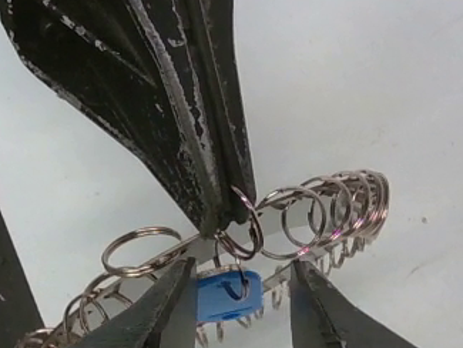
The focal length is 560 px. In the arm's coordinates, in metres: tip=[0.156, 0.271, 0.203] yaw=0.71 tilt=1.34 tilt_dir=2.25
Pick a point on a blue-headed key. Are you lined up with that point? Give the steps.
Blue-headed key: pixel (222, 297)
Where the gripper would land if it went straight down: (242, 274)
Error right in the image ≈ -0.005 m
Error up in the image ≈ -0.005 m
Image right, in the arm's axes = (cos(yaw), sin(yaw)) = (cos(0.71), sin(0.71)) = (0.758, 0.652)
Image up, in the arm's axes = (-sin(yaw), cos(yaw)) = (-0.652, 0.758)
Move = error right × image right + error up × image up = -0.005 × (0.758, 0.652) + (-0.005) × (-0.652, 0.758) = (-0.001, -0.007) m
New position = tip + move = (0.156, 0.271) + (-0.001, -0.007) = (0.155, 0.264) m
Distance to move = √((-0.001)² + (-0.007)²) = 0.007 m
Lined up (within 0.02 m)? 0.007 < 0.02, so yes
